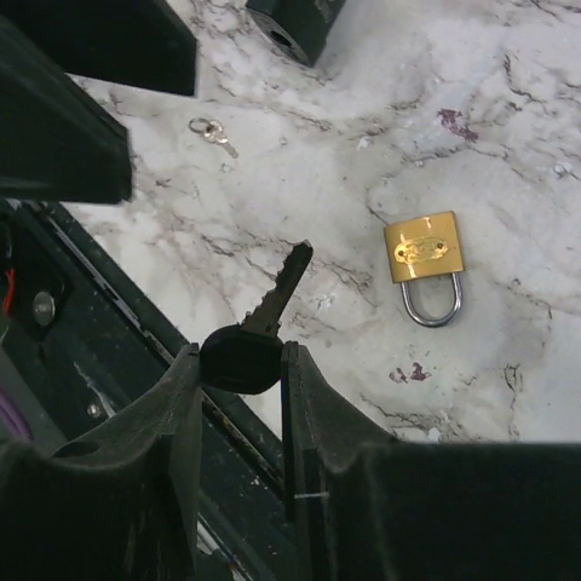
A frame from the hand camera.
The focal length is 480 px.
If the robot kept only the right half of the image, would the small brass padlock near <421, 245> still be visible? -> Yes
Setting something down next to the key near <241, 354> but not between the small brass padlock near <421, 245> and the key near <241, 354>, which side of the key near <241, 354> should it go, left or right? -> Left
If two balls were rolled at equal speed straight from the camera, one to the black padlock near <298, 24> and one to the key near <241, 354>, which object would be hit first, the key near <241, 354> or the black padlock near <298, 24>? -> The key
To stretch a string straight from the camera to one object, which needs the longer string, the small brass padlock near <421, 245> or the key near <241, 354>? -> The small brass padlock
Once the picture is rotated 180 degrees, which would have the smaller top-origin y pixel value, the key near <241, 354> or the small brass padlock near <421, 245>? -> The key
